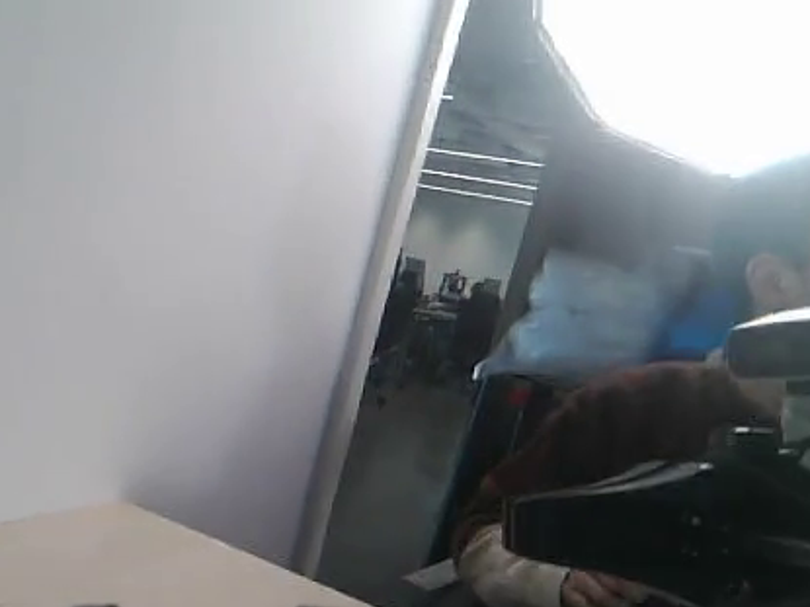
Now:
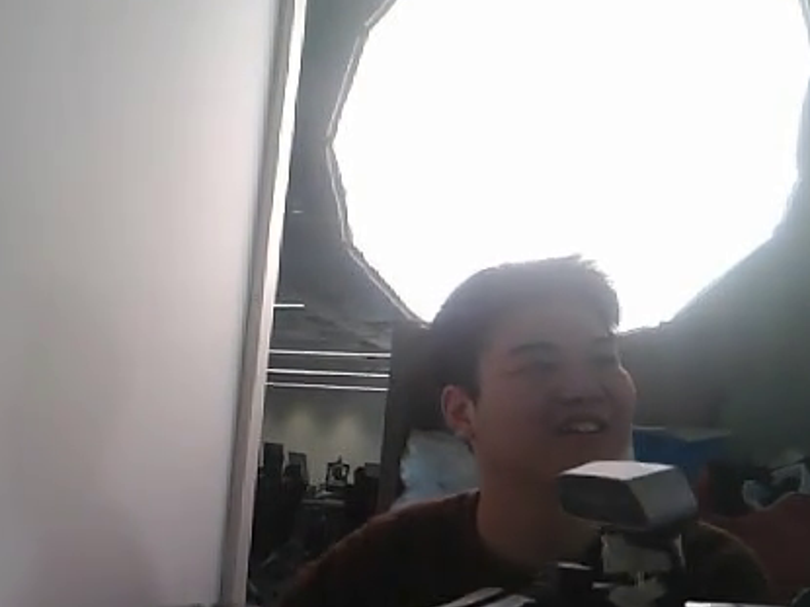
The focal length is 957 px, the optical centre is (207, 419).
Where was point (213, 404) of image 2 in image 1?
[359, 194]
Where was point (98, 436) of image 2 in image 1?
[237, 213]
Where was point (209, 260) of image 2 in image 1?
[381, 26]
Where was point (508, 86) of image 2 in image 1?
out of view
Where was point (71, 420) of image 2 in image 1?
[212, 193]
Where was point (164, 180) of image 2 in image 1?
out of view
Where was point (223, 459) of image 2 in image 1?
[359, 256]
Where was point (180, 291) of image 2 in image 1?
[345, 60]
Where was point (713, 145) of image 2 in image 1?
out of view
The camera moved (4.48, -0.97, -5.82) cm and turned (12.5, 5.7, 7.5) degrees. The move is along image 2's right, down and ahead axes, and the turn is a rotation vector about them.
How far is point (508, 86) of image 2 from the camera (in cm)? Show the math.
In image 1: out of view, so can't triangulate
Depth ≈ 161.6 cm
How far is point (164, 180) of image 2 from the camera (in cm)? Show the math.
In image 1: out of view, so can't triangulate
Depth ≈ 135.9 cm
